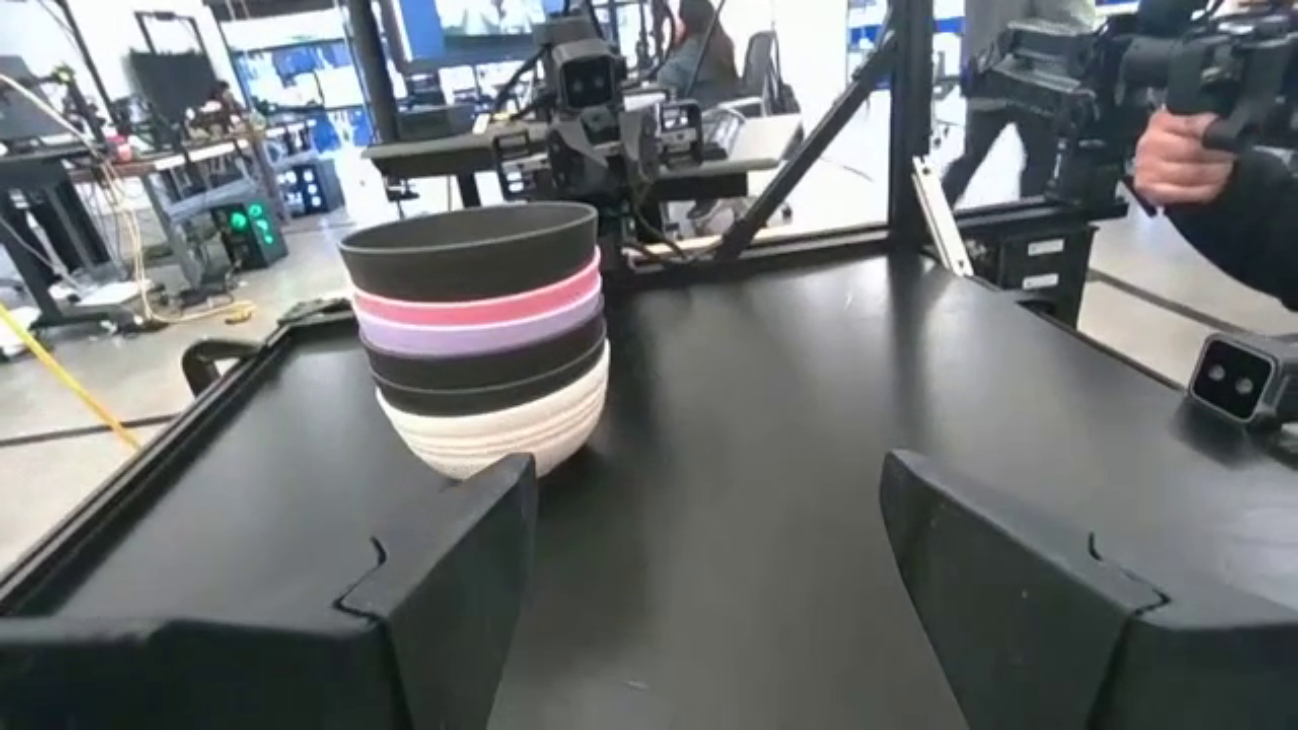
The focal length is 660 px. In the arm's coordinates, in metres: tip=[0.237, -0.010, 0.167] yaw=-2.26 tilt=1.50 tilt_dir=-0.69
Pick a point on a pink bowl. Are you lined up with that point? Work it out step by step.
Pink bowl: at (516, 307)
Going straight down, the gripper lands: below the picture
Offset right in the picture ≈ -0.087 m
Offset up in the picture ≈ 0.236 m
Picture right, in the arm's axes = (cos(yaw), sin(yaw)) = (cos(-2.26), sin(-2.26)) = (-0.636, -0.772)
Picture up, in the arm's axes = (-sin(yaw), cos(yaw)) = (0.772, -0.636)
Move = offset right × picture right + offset up × picture up = -0.087 × (-0.636, -0.772) + 0.236 × (0.772, -0.636) = (0.238, -0.083) m
New position = tip + move = (0.237, -0.010) + (0.238, -0.083) = (0.475, -0.093) m
Distance to move = √(0.238² + (-0.083)²) = 0.252 m
Lined up (within 0.02 m)? 0.252 ≥ 0.02, so no
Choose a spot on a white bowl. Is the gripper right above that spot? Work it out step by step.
White bowl: at (542, 428)
Going straight down, the gripper lands: below the picture
Offset right in the picture ≈ -0.087 m
Offset up in the picture ≈ 0.235 m
Picture right, in the arm's axes = (cos(yaw), sin(yaw)) = (cos(-2.26), sin(-2.26)) = (-0.636, -0.772)
Picture up, in the arm's axes = (-sin(yaw), cos(yaw)) = (0.772, -0.636)
Move = offset right × picture right + offset up × picture up = -0.087 × (-0.636, -0.772) + 0.235 × (0.772, -0.636) = (0.237, -0.082) m
New position = tip + move = (0.237, -0.010) + (0.237, -0.082) = (0.474, -0.092) m
Distance to move = √(0.237² + (-0.082)²) = 0.251 m
Lined up (within 0.02 m)? 0.251 ≥ 0.02, so no
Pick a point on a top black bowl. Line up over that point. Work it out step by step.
Top black bowl: at (471, 254)
Going straight down, the gripper lands: below the picture
Offset right in the picture ≈ -0.103 m
Offset up in the picture ≈ 0.232 m
Picture right, in the arm's axes = (cos(yaw), sin(yaw)) = (cos(-2.26), sin(-2.26)) = (-0.636, -0.772)
Picture up, in the arm's axes = (-sin(yaw), cos(yaw)) = (0.772, -0.636)
Move = offset right × picture right + offset up × picture up = -0.103 × (-0.636, -0.772) + 0.232 × (0.772, -0.636) = (0.245, -0.068) m
New position = tip + move = (0.237, -0.010) + (0.245, -0.068) = (0.482, -0.078) m
Distance to move = √(0.245² + (-0.068)²) = 0.254 m
Already lined up (within 0.02 m)? 0.254 ≥ 0.02, so no
